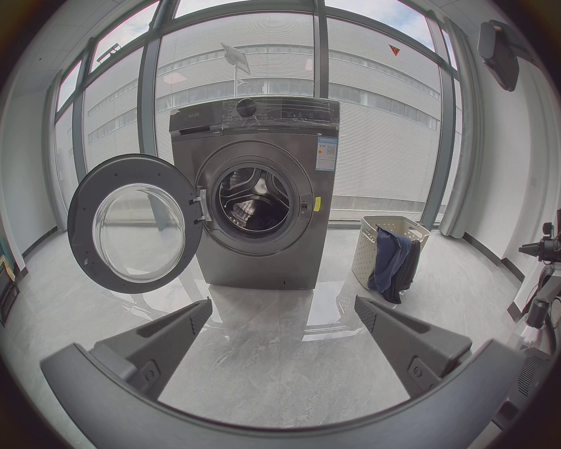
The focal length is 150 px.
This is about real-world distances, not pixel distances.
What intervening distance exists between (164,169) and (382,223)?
1.086m

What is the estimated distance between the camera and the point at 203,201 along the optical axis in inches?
21.51

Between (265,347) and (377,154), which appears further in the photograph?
(377,154)

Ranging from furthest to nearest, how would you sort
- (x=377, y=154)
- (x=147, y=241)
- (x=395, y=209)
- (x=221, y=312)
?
1. (x=395, y=209)
2. (x=377, y=154)
3. (x=221, y=312)
4. (x=147, y=241)

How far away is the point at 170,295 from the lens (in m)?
0.669

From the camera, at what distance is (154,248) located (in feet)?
1.343

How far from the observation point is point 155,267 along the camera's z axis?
1.391ft

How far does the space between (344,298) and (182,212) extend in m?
0.832

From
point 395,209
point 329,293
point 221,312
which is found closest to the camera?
point 221,312

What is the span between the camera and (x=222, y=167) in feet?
1.621

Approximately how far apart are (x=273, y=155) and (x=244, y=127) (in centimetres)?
13.1

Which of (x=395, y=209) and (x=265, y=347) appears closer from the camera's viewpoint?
(x=265, y=347)

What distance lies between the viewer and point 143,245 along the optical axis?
1.251 ft

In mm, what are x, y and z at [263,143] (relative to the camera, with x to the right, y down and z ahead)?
(-54, -258, 452)

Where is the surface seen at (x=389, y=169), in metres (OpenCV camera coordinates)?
(1.065, -0.527, 1.225)

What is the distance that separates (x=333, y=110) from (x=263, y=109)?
0.220 m

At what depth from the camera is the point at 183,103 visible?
36.95 inches

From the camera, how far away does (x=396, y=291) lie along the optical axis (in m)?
0.644

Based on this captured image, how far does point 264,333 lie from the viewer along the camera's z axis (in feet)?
1.799

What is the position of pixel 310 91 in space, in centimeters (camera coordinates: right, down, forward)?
(23.4, -103.5, 93.6)

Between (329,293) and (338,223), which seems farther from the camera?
(338,223)

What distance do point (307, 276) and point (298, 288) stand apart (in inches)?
3.91

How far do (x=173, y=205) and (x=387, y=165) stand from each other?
1652 millimetres
